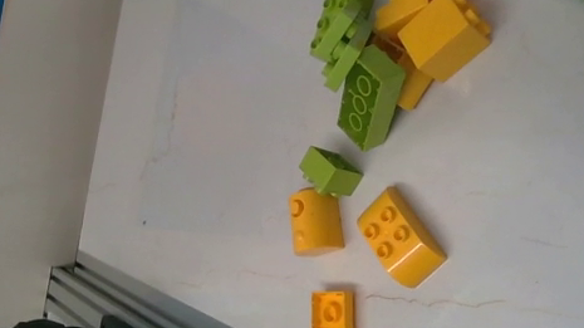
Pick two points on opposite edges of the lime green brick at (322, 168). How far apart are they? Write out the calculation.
True size ≈ 4.3 cm
Edges: (304, 157), (353, 189)
Size in the image = √((353 − 304)² + (189 − 157)²) = 59 px
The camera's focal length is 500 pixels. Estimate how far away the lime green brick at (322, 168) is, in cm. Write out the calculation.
Depth = focal length × true size / size in the image = 500 × 4.3 / 59 = 36.4 cm
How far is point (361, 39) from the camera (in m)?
0.313
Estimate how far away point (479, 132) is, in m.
0.301
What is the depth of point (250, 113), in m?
0.462
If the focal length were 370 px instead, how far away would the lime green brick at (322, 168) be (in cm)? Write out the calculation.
Depth = focal length × true size / size in the image = 370 × 4.3 / 59 = 27.0 cm
